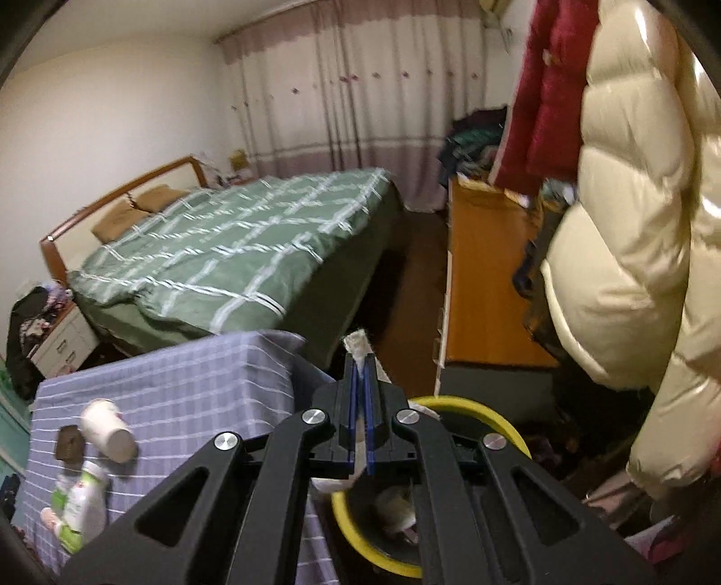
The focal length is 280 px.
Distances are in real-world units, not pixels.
- measured distance the spot at pixel (353, 312) to the spot at pixel (404, 159): 1.9 metres.
- measured distance the spot at pixel (175, 140) to the spot at pixel (274, 124): 1.1 metres.
- measured distance the spot at pixel (440, 231) to the spot at pixel (464, 104): 1.3 metres.
- depth gap the spot at pixel (440, 231) vs the spot at pixel (353, 312): 1.1 metres.
- viewer distance to the spot at pixel (175, 140): 2.1 metres.
